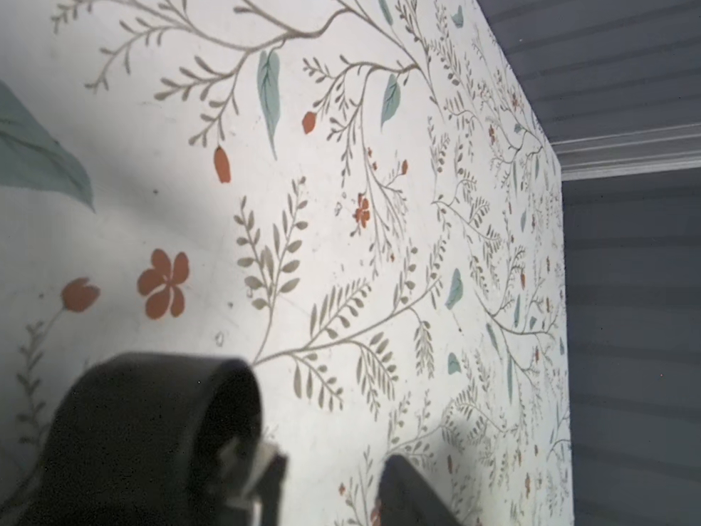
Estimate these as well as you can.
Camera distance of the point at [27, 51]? approx. 8.0cm
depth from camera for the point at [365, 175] approx. 20.9cm
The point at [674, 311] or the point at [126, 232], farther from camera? the point at [674, 311]
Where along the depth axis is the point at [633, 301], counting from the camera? approx. 68.7cm
